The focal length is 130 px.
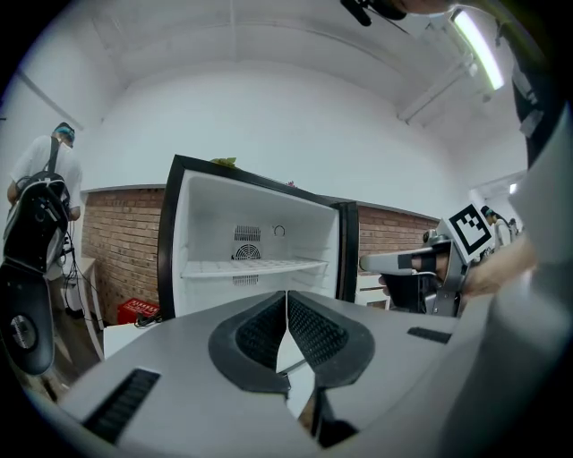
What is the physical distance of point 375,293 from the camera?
0.98 meters

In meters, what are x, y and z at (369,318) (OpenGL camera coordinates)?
(0.048, -0.053, -0.062)

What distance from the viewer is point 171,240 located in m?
0.15

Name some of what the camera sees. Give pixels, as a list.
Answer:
- shelf (256, 267)

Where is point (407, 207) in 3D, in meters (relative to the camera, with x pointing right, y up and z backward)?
(1.157, 0.183, -1.023)

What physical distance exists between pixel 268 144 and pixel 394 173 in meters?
1.17

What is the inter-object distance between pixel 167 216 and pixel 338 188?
3.156ft

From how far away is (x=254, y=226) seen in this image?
44.4cm

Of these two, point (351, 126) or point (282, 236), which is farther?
point (351, 126)

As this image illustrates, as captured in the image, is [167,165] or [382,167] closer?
[167,165]

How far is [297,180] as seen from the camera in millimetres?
861

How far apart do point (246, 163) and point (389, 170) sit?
4.050 feet

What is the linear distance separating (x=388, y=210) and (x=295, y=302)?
1.44 metres

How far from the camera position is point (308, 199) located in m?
0.30

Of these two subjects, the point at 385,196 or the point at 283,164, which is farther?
the point at 385,196

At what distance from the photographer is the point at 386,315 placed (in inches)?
2.39

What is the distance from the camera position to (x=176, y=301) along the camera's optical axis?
14.4 cm

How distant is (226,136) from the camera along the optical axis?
2.664ft
